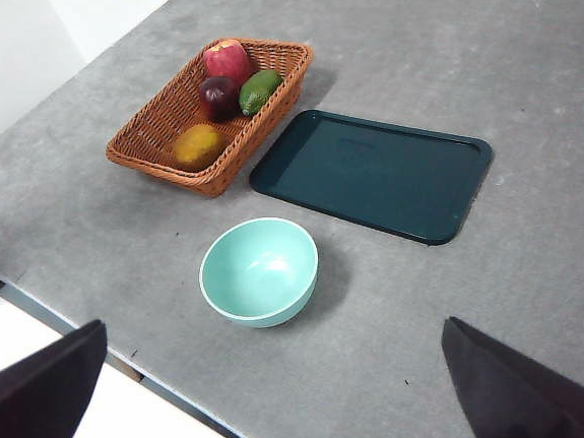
Input: The length of the dark tray at (373, 174) is what? (Unit: meters) Answer in a sentence.
Output: Lengthwise, the dark tray at (373, 174) comes in at around 0.272 m.
Input: The length of the green fruit at (259, 90) is what? (Unit: meters) Answer in a sentence.
Output: Lengthwise, the green fruit at (259, 90) comes in at around 0.075 m.
Input: Give the depth of the wicker basket at (149, 148) relative to the camera. (Unit: meters) Answer in a sentence.
Output: The camera is separated from the wicker basket at (149, 148) by 0.672 m.
Input: I want to know how far the yellow mango at (197, 144) is from the camera. (Unit: meters) Answer in a sentence.
Output: The camera depth at the yellow mango at (197, 144) is 0.601 m.
Input: Length of the straight line joining the green fruit at (259, 90) and the wicker basket at (149, 148)? (Unit: meters) Answer in a sentence.
Output: The vector from the green fruit at (259, 90) to the wicker basket at (149, 148) has a length of 0.181 m.
Input: Say how far the bench at (510, 316) is from the red-and-purple fruit at (220, 81). (Unit: meters) Answer in a sentence.
Output: The distance separating the bench at (510, 316) and the red-and-purple fruit at (220, 81) is roughly 0.472 m.
Input: The yellow mango at (197, 144) is how far from the dark tray at (373, 174)? (Unit: meters) Reply in plain English.
Output: Straight-line distance, the dark tray at (373, 174) to the yellow mango at (197, 144): 0.230 m.
